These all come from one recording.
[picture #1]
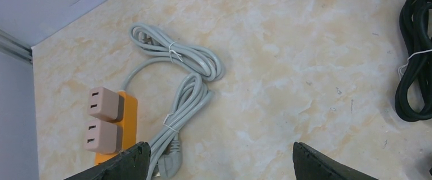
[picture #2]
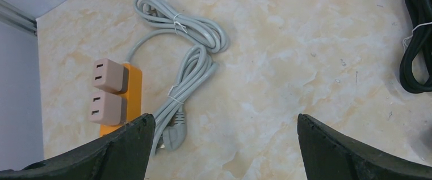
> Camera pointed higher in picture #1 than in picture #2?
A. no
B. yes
B.
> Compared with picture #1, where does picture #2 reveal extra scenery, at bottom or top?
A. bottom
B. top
A.
